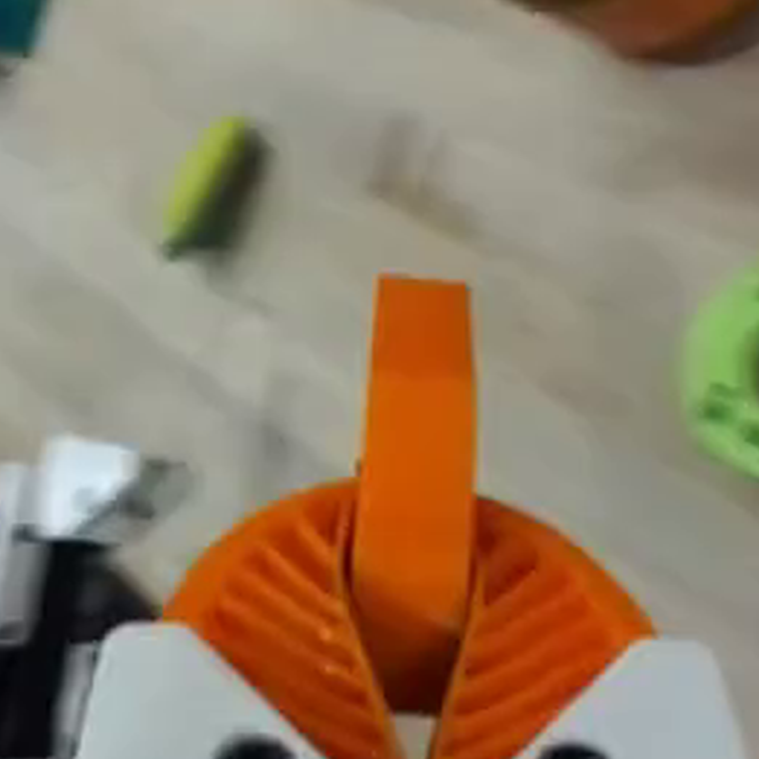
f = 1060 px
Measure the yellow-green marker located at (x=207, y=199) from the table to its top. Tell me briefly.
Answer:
Its top is 29 millimeters up.
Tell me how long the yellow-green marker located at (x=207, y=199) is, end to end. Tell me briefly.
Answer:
It measures roughly 84 millimeters.
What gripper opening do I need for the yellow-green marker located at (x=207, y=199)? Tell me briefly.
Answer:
I'd say 45 millimeters.
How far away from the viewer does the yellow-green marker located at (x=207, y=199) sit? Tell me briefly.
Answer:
Roughly 641 millimeters.
